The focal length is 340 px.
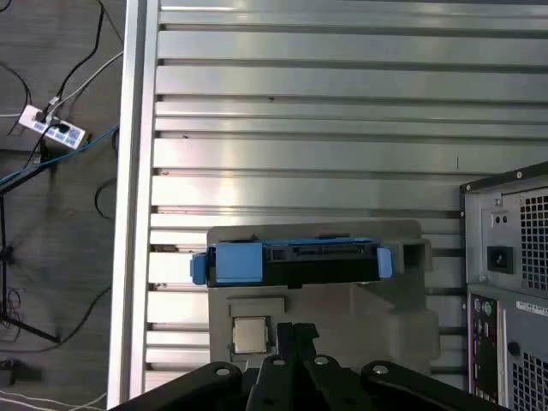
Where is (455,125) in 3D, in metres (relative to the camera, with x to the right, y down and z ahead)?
(0.197, -0.090, 0.363)

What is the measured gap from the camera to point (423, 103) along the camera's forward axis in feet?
1.197

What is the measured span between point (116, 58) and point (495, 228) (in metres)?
1.344

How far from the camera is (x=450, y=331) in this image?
1.131 feet

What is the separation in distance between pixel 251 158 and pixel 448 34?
0.258 metres

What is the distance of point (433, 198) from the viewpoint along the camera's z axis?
14.04 inches

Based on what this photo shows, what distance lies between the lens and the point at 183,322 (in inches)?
13.60

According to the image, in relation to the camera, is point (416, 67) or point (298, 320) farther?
point (416, 67)

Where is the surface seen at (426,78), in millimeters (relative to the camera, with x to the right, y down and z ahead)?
(169, -143, 367)

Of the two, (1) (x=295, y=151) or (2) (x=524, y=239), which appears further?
(1) (x=295, y=151)

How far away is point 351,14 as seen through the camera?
37.2 centimetres

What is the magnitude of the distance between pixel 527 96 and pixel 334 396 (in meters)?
0.417

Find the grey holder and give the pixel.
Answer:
(385, 300)

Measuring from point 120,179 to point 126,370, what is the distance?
0.196 meters

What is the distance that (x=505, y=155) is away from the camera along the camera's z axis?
361mm

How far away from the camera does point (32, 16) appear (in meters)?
1.258

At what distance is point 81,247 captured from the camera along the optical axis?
3.882 ft

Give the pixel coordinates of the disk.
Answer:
(291, 261)

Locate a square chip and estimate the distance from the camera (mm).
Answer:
[249, 335], 326 mm
